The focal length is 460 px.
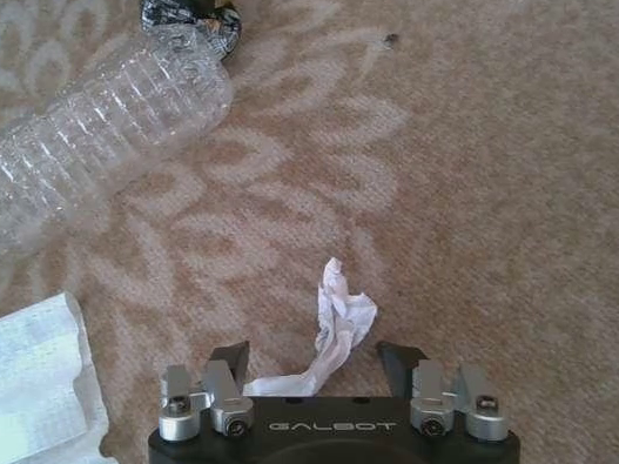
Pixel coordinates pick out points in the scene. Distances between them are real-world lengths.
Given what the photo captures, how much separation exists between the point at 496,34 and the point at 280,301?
20.9 cm

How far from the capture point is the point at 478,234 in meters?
0.241

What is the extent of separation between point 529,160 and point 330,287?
0.129 metres

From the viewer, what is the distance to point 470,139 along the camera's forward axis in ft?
0.861

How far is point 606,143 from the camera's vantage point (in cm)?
25.1

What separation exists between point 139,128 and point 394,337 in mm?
180

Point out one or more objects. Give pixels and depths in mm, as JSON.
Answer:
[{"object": "crumpled white scrap", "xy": [337, 317], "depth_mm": 225}, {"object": "bottle", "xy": [76, 154], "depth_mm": 248}]

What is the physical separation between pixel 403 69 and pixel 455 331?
0.161 m

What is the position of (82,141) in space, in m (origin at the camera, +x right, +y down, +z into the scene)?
(-0.123, -0.049, 0.246)

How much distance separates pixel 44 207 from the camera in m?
0.250

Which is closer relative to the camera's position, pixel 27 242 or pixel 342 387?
pixel 342 387

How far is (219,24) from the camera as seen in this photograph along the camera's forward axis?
0.297 meters

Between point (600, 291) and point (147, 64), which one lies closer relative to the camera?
point (600, 291)

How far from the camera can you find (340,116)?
0.280 meters

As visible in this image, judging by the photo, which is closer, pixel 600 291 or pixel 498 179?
pixel 600 291

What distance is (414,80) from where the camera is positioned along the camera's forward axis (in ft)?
0.928

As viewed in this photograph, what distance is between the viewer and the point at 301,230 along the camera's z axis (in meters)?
0.255

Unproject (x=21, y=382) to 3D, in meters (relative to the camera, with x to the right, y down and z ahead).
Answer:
(-0.151, 0.079, 0.232)
